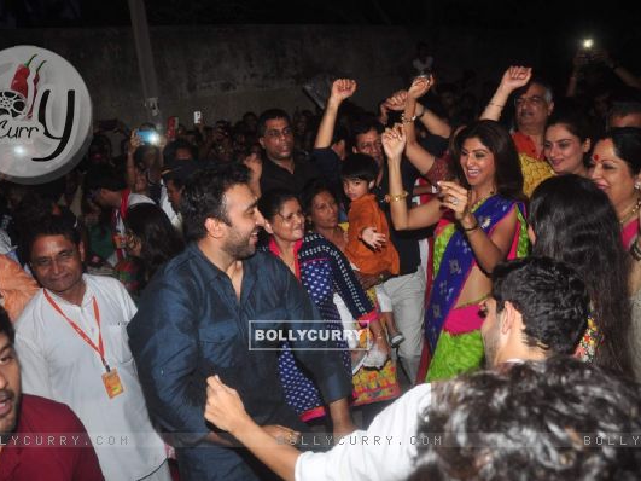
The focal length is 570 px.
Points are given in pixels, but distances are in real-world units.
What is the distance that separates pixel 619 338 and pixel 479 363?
740 millimetres

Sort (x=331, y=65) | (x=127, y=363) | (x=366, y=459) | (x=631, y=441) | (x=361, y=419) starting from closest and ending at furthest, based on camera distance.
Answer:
(x=631, y=441) → (x=366, y=459) → (x=127, y=363) → (x=361, y=419) → (x=331, y=65)

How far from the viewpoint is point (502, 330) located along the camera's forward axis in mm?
1759

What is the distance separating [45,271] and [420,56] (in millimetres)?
10797

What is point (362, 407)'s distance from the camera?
12.8ft

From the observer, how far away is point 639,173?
296 cm

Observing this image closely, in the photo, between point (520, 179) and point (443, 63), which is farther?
point (443, 63)

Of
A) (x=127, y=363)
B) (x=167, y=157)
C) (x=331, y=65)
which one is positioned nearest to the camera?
(x=127, y=363)

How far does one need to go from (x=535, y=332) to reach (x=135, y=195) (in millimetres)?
3911

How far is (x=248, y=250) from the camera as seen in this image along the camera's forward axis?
99.7 inches

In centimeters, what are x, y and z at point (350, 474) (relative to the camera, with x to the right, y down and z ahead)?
(8, 62, 153)

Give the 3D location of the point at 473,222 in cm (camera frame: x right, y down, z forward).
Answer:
(73, -8, 277)

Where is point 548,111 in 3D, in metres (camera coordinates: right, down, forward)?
(1.79, -1.01, 4.53)

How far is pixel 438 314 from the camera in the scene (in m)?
3.16

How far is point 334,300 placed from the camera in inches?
138

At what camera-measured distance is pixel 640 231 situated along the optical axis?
2.37 m

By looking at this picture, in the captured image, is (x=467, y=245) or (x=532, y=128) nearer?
(x=467, y=245)

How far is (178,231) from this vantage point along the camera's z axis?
13.3 feet

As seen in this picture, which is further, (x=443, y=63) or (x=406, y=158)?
(x=443, y=63)

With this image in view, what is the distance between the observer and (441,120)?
488cm

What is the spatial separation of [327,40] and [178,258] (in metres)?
11.6

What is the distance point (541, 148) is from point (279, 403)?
3104 mm

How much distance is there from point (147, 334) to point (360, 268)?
1.88 metres
